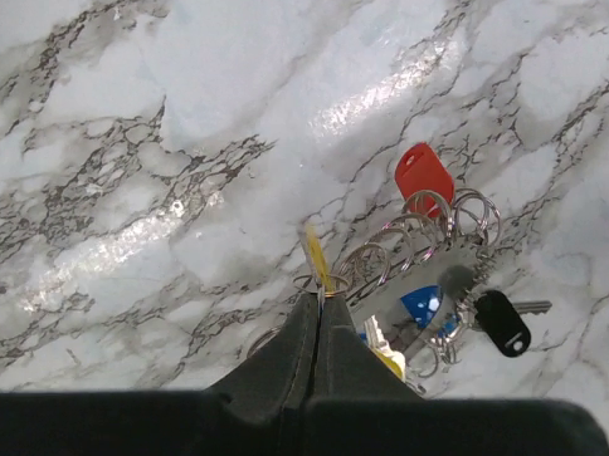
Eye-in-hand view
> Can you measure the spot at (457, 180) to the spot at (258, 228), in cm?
The distance is about 11.4 centimeters.
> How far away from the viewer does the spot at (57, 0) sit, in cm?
Maybe 24.7 centimeters.
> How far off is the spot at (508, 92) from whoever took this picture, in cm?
Around 27.1 centimeters.
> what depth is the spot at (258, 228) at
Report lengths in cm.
The depth is 26.6 centimeters.
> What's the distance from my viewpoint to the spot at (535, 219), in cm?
It's about 27.9 centimeters away.
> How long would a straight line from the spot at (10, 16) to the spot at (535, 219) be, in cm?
Roughly 29.2 centimeters.
